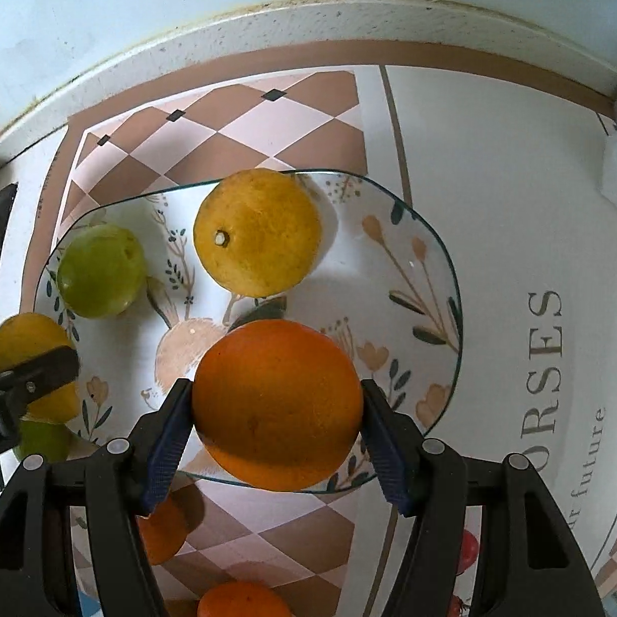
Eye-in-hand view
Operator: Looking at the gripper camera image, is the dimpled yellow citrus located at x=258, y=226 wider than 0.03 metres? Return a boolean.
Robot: true
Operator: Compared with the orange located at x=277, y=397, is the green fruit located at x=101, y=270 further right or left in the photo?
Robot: left
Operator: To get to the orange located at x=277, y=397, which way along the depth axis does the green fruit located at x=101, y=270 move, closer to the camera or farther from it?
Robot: closer
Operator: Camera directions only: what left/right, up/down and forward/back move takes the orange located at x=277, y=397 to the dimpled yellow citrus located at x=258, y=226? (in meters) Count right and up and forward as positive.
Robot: (-0.007, 0.055, 0.027)
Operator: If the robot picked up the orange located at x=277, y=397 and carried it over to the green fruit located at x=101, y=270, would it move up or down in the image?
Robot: up
